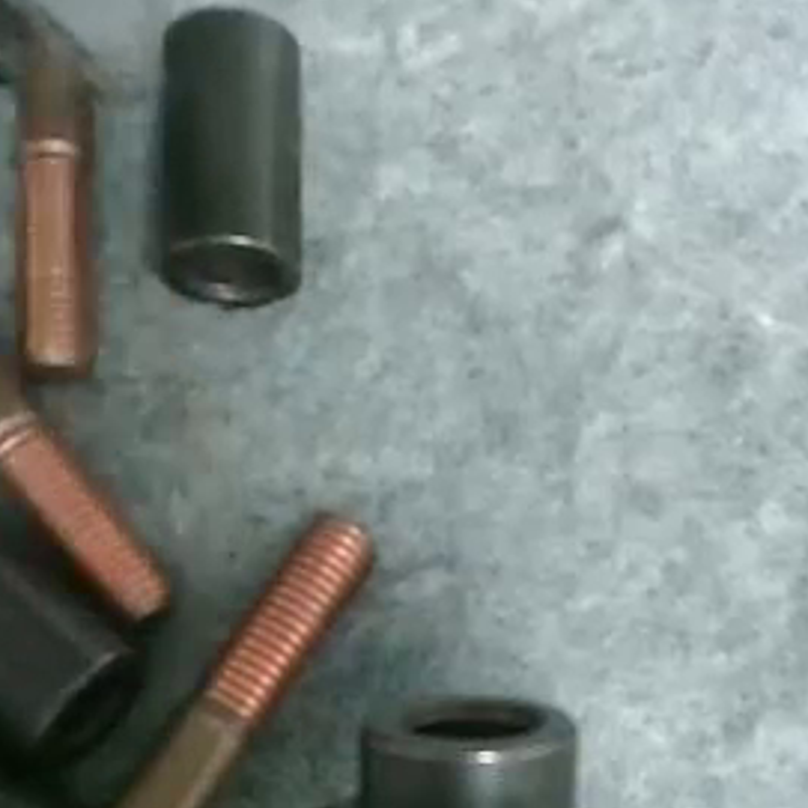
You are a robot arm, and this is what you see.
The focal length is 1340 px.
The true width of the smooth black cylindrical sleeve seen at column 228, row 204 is 0.7 inches.
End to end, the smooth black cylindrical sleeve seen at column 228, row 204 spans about 1.5 inches.
